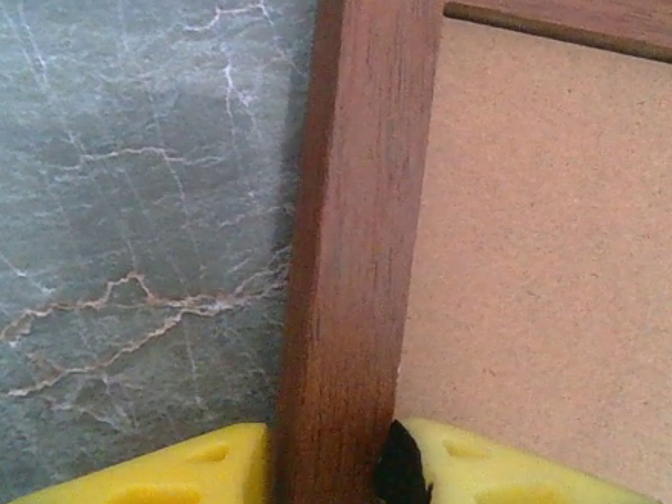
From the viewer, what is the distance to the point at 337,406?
0.089 meters

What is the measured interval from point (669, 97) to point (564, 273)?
0.123 ft

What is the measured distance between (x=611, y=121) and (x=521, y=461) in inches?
2.45

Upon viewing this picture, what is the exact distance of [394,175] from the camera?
87mm

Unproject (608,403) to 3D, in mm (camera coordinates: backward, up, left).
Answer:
(-114, -28, -51)

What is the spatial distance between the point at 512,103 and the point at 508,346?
0.042m

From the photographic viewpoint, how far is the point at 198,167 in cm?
9.3

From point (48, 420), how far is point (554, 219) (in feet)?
0.291

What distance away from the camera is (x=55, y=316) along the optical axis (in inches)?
3.55

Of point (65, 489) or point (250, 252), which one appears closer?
point (65, 489)

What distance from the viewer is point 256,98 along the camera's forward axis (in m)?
0.094

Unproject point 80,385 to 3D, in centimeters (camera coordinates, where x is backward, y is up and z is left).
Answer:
(-9.3, -2.0, 3.9)

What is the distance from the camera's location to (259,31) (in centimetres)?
9.2

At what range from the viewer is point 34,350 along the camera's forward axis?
9.0 cm

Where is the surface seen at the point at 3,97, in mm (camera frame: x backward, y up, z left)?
(-84, 22, 47)

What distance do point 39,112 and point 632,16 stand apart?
0.306 feet

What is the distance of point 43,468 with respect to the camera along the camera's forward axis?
93 millimetres

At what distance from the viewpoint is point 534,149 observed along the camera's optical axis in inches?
3.98

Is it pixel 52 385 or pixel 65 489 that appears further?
pixel 52 385

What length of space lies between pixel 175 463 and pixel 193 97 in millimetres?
52

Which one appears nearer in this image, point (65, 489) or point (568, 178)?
point (65, 489)
